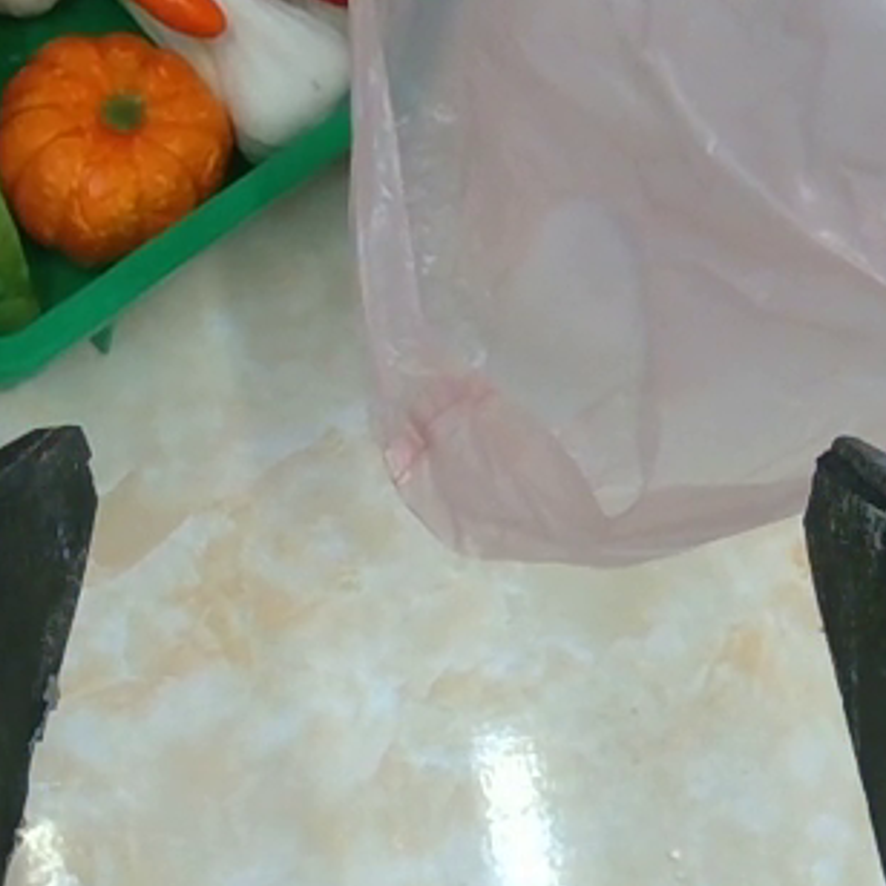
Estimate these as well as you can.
Q1. Considering only the image's vertical axis, to reach the small pumpkin, which way does the green tray at column 81, row 294 need to move?
A1. up

Q2. Quick one: the small pumpkin narrower than 130 mm?
A2. yes

Q3. Which horizontal direction must the small pumpkin itself travel to be centred in the picture?
A3. right

